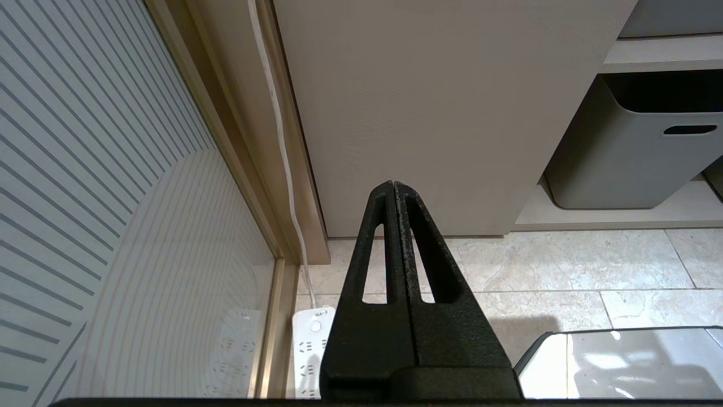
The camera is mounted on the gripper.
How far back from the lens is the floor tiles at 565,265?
The z-distance from the camera to the floor tiles at 565,265 is 0.806 m.

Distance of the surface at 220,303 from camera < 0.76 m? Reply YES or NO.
YES

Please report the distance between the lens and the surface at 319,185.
The surface at 319,185 is at a depth of 0.693 m.

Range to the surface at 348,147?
The camera's distance to the surface at 348,147 comes out to 0.604 m.

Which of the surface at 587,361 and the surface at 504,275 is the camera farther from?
Between the surface at 587,361 and the surface at 504,275, the greater distance from the camera belongs to the surface at 504,275.

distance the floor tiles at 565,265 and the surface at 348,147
From the floor tiles at 565,265 to the surface at 348,147 it is 0.560 m.

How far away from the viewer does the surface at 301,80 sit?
The estimated depth of the surface at 301,80 from the camera is 0.496 m.

